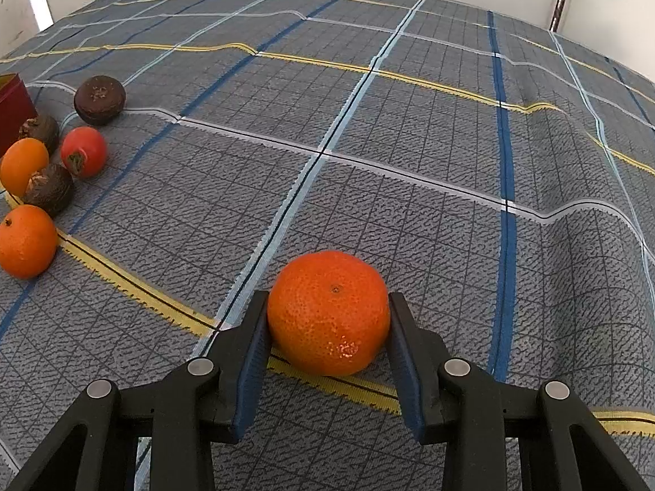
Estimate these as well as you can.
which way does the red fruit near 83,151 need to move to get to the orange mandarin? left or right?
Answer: right
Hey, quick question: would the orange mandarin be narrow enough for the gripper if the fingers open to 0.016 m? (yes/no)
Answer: no
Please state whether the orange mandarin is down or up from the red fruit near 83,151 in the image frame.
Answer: down
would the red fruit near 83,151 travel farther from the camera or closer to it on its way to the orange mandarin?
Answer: closer
